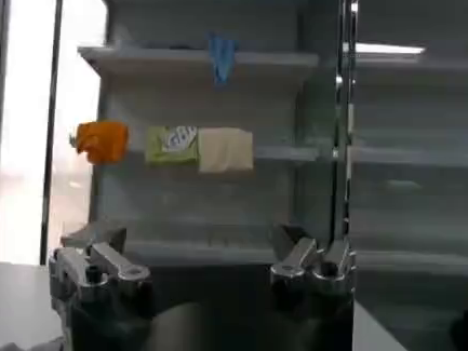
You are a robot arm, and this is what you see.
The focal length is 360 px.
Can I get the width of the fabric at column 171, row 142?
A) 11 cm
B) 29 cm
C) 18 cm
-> C)
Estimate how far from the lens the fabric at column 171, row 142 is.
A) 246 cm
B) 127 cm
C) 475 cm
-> B)
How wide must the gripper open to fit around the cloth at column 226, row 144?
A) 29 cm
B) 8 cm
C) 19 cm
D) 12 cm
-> C)
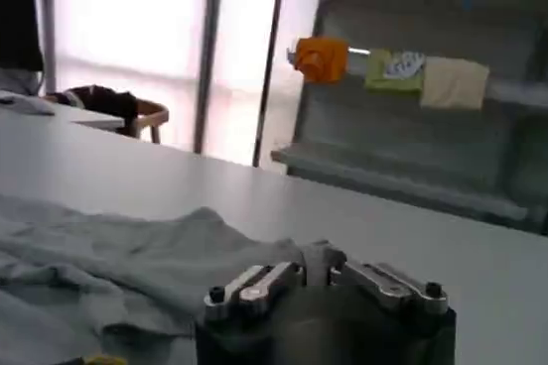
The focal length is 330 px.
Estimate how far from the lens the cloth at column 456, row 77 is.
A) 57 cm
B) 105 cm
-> B)
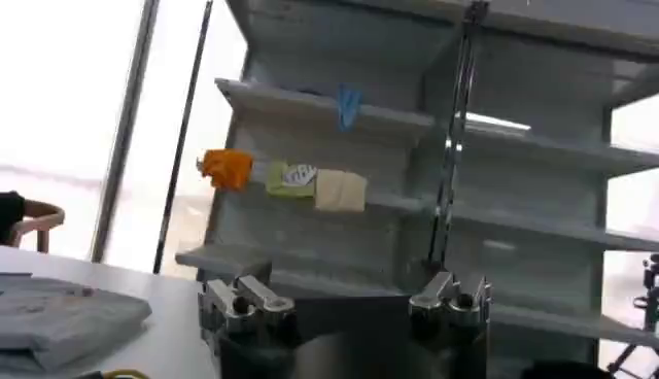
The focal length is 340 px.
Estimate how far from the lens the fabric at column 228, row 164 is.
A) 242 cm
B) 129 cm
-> B)
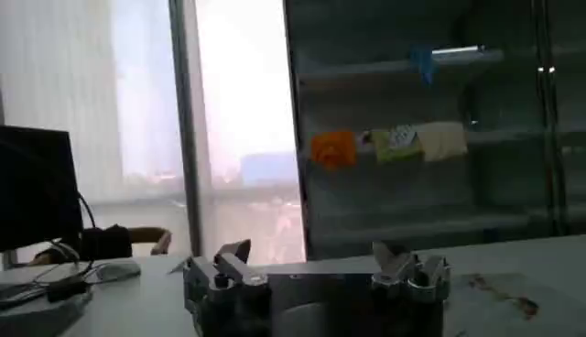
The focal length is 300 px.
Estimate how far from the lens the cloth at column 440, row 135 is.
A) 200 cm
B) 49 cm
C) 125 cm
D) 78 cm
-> C)
